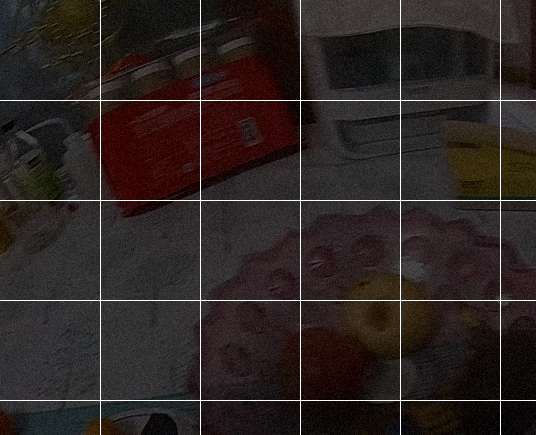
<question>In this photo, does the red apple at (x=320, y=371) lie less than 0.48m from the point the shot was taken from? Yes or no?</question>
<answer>yes</answer>
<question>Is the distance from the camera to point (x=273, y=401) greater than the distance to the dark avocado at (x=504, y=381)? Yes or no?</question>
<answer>yes</answer>
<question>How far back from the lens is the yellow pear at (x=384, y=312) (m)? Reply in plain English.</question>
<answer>About 0.300m from the camera.</answer>
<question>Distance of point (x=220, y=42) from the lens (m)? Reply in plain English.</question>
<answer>About 0.599m from the camera.</answer>
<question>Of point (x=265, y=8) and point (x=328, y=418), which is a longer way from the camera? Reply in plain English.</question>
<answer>The farther one is point (x=265, y=8).</answer>
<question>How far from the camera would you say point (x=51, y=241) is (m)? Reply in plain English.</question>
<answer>That's 0.627m.</answer>
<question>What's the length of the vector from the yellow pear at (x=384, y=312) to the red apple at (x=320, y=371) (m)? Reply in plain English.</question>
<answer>About 0.076m.</answer>
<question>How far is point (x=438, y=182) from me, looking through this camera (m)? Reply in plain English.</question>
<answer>Estimated at 0.509m.</answer>
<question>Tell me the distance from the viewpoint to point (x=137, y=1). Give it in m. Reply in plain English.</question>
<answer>It's 0.635m away.</answer>
